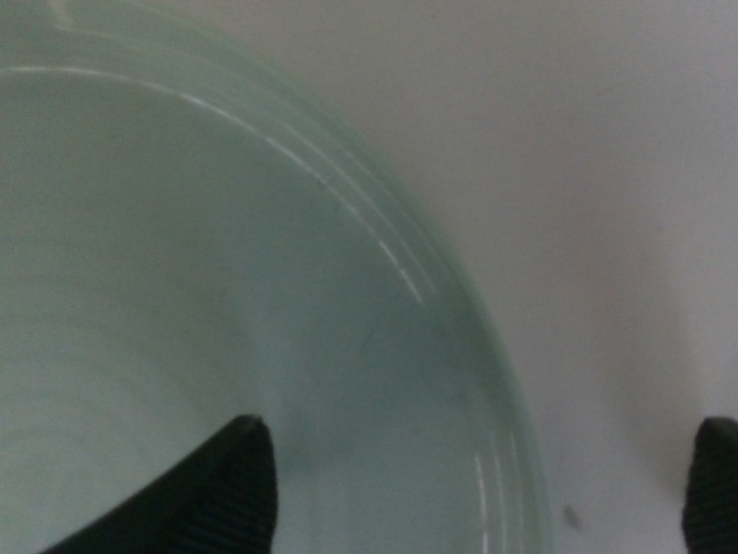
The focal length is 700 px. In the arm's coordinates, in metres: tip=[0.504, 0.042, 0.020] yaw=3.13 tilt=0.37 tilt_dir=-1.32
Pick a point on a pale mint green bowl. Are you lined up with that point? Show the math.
Pale mint green bowl: at (202, 277)
Going straight down, the gripper lands at: (476, 473)
Offset right in the image ≈ -0.046 m
Offset up in the image ≈ 0.033 m
Image right, in the arm's axes = (cos(yaw), sin(yaw)) = (cos(3.13), sin(3.13)) = (-1.000, 0.012)
Image up, in the arm's axes = (-sin(yaw), cos(yaw)) = (-0.012, -1.000)
Move = offset right × image right + offset up × image up = -0.046 × (-1.000, 0.012) + 0.033 × (-0.012, -1.000) = (0.046, -0.034) m
Target = tip + move = (0.504, 0.042) + (0.046, -0.034) = (0.550, 0.008) m
Length of the move = √(0.046² + (-0.034)²) = 0.057 m
Lined up (within 0.02 m)? 0.057 ≥ 0.02, so no
